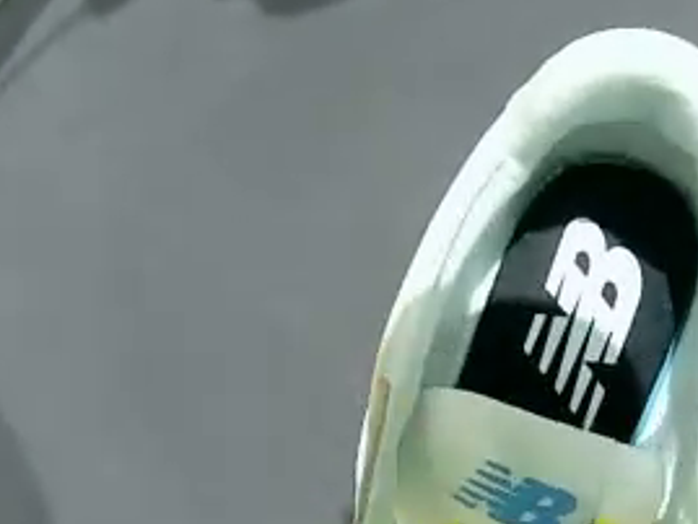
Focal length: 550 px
[request] Of point x=403, y=47 and the tongue at x=525, y=496, which one is farther from the camera?
[reply] Point x=403, y=47 sits farther back.
[request] Straight-line distance, point x=159, y=447 to the tongue at x=525, y=496?
[reply] Somewhere around 19.2 centimetres.
[request] distance from camera to point x=185, y=522?
[reply] 23.2 centimetres.
[request] Point x=138, y=271 farther than point x=592, y=9 by?
[reply] Roughly 5.6 centimetres farther from the camera.
[request] How far off is point x=592, y=9 from point x=177, y=302?
[reply] Roughly 22.4 centimetres in a straight line.
[request] From this vantage point, how far off is point x=177, y=302?
[reply] It's about 24.9 centimetres away.
[request] Looking at this photo, what's the depth of point x=159, y=447?
[reply] About 24.2 centimetres.
